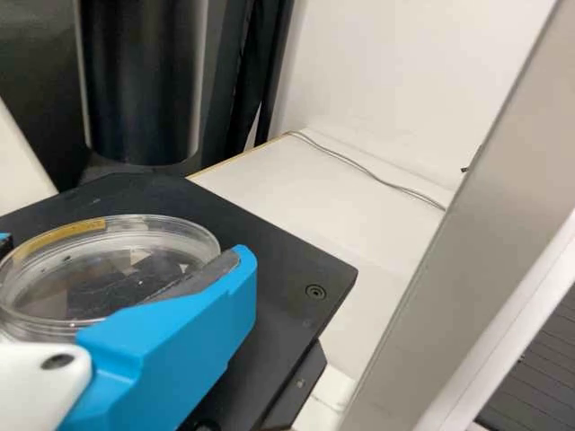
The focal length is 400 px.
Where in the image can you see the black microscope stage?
(296, 259)

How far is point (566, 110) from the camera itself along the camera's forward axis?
86 mm

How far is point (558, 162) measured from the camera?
0.090 m

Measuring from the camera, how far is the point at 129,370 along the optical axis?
0.067 metres

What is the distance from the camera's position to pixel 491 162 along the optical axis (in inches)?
3.88

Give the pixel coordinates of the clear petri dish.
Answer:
(108, 273)

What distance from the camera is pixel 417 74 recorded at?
2.308ft

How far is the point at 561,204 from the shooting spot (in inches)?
3.65

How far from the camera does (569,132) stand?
8.7 centimetres
